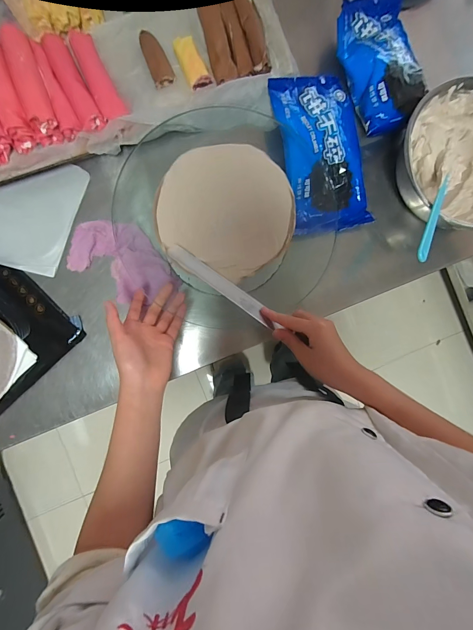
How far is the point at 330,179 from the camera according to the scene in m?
0.521

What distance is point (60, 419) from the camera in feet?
1.663

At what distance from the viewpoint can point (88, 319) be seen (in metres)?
0.509

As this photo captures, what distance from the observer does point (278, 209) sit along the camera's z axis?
439mm

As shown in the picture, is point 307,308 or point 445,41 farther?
point 445,41

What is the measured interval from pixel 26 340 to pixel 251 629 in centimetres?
49.7

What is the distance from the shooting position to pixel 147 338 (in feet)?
1.300

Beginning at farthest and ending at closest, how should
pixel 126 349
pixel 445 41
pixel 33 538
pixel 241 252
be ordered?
pixel 33 538 > pixel 445 41 > pixel 241 252 > pixel 126 349

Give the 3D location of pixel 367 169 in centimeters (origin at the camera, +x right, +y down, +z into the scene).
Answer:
(24.1, -26.7, 57.0)

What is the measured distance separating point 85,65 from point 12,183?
0.216 meters

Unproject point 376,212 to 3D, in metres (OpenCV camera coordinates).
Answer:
(0.262, -0.193, 0.584)

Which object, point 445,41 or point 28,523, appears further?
point 28,523

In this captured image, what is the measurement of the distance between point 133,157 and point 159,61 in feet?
0.527

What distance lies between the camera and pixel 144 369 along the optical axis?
0.364 meters

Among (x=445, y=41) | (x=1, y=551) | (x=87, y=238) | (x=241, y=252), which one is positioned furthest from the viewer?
(x=1, y=551)

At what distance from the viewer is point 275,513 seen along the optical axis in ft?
0.676

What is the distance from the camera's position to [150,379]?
0.367 metres

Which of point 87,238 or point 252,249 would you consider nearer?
point 252,249

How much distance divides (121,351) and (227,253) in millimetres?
192

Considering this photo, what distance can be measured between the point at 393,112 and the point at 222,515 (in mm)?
611

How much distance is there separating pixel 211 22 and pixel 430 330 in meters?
1.456

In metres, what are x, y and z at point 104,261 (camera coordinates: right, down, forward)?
(-0.218, -0.089, 0.516)

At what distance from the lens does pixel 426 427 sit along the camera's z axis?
0.323 m
